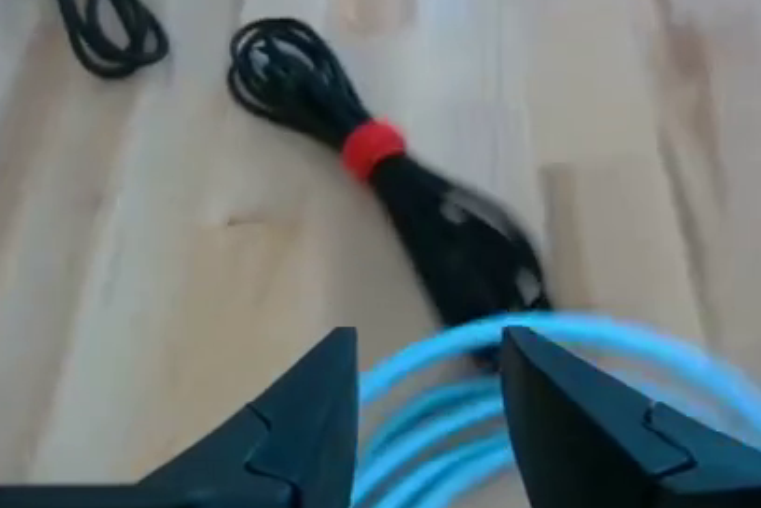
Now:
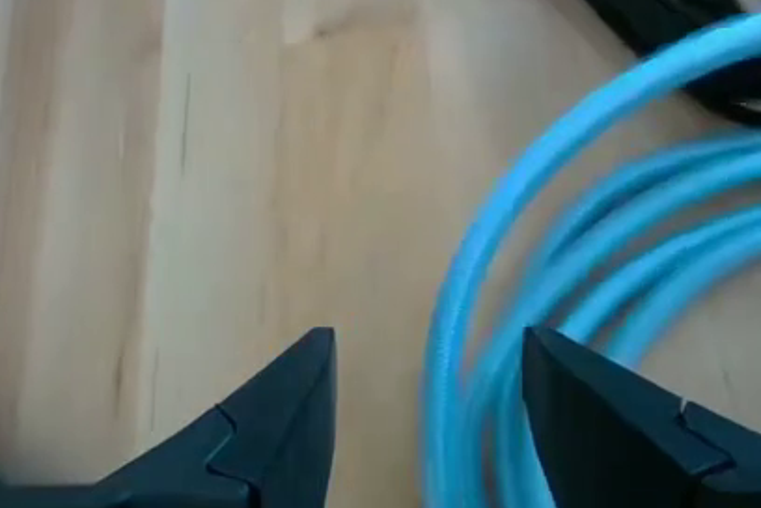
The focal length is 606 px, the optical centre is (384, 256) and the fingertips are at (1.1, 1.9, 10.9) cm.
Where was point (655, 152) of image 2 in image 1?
[438, 386]
